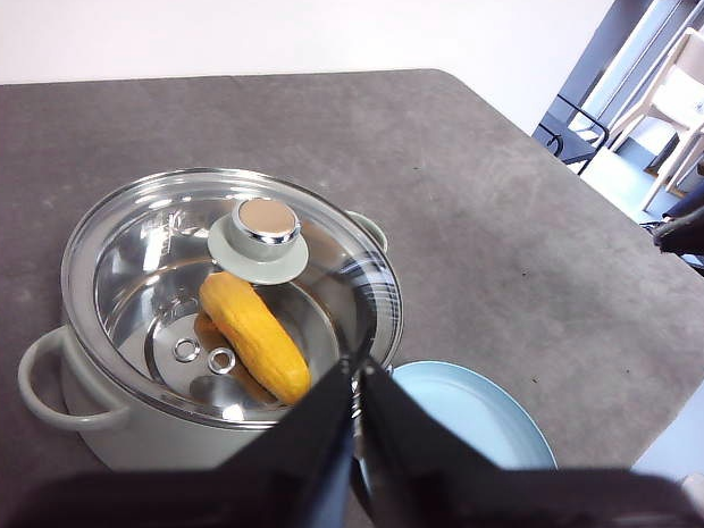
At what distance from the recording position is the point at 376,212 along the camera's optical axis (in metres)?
0.721

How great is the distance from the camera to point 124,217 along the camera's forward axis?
39.0cm

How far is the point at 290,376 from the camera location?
0.397m

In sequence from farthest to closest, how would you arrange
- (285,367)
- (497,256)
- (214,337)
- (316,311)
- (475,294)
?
(497,256) → (475,294) → (316,311) → (214,337) → (285,367)

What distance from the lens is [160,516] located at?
0.052m

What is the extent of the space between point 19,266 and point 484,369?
48.3cm

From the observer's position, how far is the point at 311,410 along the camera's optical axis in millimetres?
98

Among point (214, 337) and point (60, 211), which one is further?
point (60, 211)

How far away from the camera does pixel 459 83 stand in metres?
1.160

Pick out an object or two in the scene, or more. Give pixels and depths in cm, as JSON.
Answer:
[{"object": "yellow-orange corn", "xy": [257, 335], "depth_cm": 40.9}, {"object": "lid", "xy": [228, 288], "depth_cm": 42.6}, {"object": "steamer", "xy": [132, 432], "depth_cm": 31.1}]

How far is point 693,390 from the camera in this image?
667 millimetres

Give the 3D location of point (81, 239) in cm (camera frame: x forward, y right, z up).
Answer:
(35.9, -18.6, 1.7)

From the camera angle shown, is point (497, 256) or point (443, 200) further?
point (443, 200)

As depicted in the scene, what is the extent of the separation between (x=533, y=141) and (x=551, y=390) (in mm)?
635

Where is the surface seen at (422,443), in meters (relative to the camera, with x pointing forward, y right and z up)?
(0.086, 0.012, -0.030)

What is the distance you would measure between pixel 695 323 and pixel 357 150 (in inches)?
22.86

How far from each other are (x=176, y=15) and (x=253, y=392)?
1.920 feet

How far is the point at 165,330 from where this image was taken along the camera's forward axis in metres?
0.450
